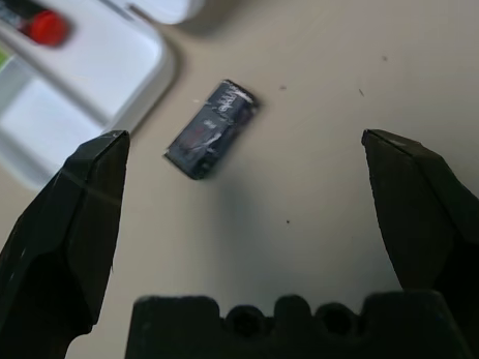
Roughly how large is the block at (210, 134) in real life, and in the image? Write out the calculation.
Actual size ≈ 4.3 cm
Edges: (181, 171), (247, 90)
Size in pixels = √((247 - 181)² + (171 - 90)²) = 104 px
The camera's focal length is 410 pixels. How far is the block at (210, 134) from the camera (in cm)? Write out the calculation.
Depth = focal length · actual size / size in pixels = 410 · 4.3 / 104 = 17.0 cm
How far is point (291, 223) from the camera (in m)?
0.165
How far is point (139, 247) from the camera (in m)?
0.171
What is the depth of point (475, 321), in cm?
7.6
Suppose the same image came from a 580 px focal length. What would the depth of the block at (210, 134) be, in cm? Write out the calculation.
Depth = focal length · actual size / size in pixels = 580 · 4.3 / 104 = 24.0 cm
